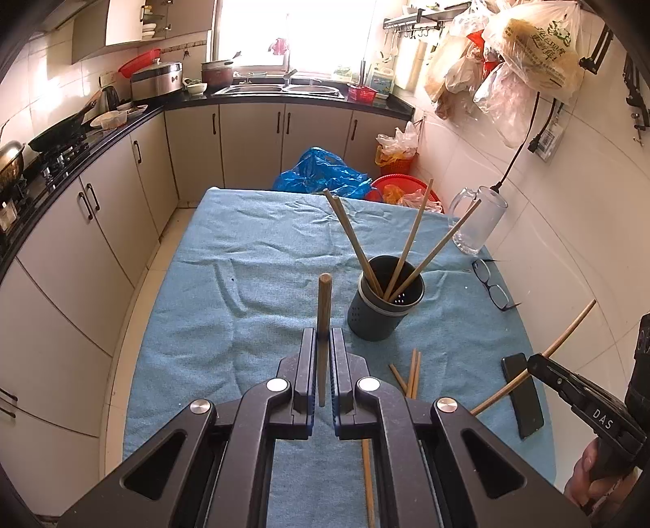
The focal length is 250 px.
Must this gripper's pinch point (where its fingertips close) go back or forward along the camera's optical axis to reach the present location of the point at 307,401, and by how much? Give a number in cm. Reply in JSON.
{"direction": "back", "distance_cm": 5.5}

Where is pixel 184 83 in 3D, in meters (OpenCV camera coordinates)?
(-0.924, -1.250, 1.117)

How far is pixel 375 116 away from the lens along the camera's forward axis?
117.7 centimetres

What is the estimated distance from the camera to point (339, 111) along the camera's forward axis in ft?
3.769

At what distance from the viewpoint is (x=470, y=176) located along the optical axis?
0.755 metres

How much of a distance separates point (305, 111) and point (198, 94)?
694mm

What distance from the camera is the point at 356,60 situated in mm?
1307

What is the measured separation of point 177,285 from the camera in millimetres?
351

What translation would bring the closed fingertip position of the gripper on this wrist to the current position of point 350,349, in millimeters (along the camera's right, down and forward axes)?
(38, 75, 205)

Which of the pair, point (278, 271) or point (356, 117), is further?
point (356, 117)

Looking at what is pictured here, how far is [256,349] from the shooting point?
12.31 inches

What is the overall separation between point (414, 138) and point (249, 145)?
0.904m

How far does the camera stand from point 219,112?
1.080 meters

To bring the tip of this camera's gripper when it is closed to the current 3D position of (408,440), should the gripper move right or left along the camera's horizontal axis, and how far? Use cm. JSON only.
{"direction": "right", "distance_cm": 2.3}

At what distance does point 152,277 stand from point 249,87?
50.73 inches

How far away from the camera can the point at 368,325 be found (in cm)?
32.2

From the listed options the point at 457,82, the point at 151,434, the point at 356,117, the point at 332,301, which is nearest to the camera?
the point at 151,434

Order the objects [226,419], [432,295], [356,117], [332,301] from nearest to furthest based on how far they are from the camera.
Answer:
1. [226,419]
2. [332,301]
3. [432,295]
4. [356,117]

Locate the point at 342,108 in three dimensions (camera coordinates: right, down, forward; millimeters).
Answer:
(102, -875, 1138)

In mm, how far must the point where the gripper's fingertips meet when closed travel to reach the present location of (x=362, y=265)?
161

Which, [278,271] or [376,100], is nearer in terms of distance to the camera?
[278,271]

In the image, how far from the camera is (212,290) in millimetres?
360

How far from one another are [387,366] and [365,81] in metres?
1.787

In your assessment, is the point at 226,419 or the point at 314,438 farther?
the point at 314,438

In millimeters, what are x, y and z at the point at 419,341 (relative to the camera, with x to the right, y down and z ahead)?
(151, 110, 360)

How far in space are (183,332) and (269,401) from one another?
298 mm

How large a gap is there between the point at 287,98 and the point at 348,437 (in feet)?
4.605
